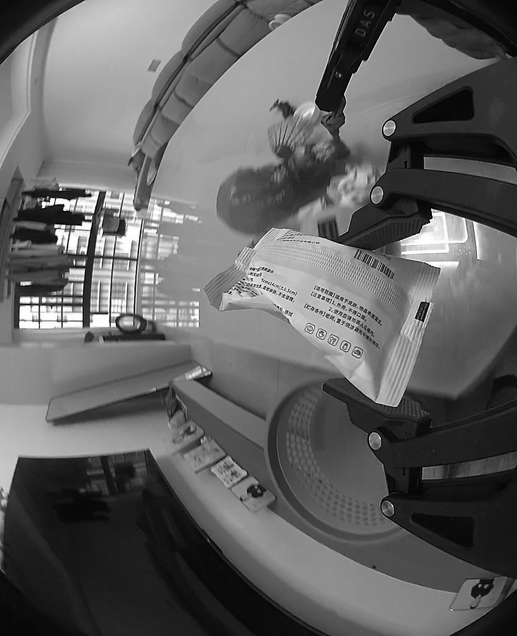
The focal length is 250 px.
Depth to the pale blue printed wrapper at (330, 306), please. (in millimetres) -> 93 mm.
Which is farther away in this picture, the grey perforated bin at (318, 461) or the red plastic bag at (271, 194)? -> The grey perforated bin.
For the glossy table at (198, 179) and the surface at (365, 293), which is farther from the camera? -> The glossy table at (198, 179).
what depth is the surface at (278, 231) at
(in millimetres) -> 131 mm.
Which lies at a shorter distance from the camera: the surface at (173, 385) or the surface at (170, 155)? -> The surface at (170, 155).
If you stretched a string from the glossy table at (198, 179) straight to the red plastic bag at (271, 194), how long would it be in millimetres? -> 397 mm.
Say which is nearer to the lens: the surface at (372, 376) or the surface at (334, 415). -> The surface at (372, 376).
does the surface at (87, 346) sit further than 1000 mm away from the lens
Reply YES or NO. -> YES.
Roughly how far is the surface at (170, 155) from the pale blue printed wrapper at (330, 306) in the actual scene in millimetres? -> 1064 mm.
